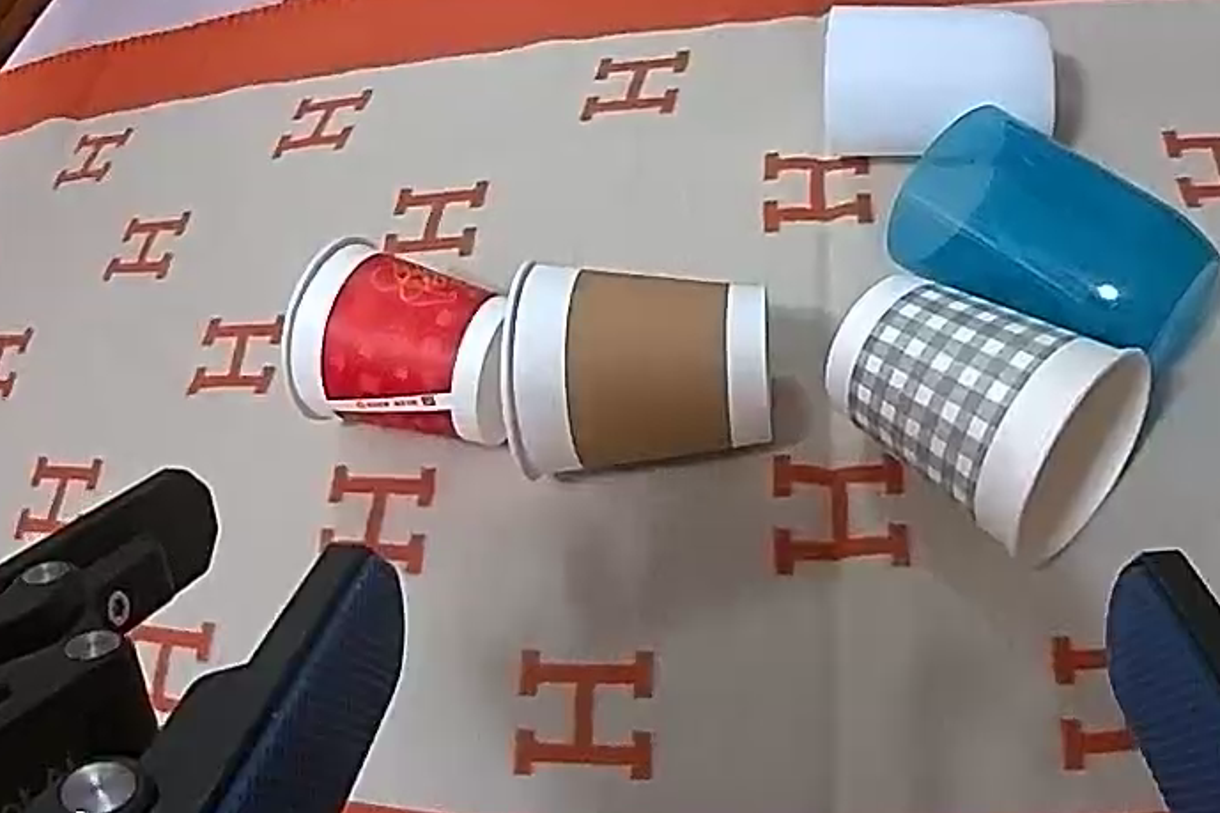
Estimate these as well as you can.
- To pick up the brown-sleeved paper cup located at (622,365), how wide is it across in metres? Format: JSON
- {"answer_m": 0.085}
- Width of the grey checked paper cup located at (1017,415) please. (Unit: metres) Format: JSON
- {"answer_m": 0.059}
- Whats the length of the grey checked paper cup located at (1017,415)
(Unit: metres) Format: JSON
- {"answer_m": 0.106}
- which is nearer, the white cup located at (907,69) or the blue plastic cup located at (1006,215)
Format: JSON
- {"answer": "blue plastic cup"}
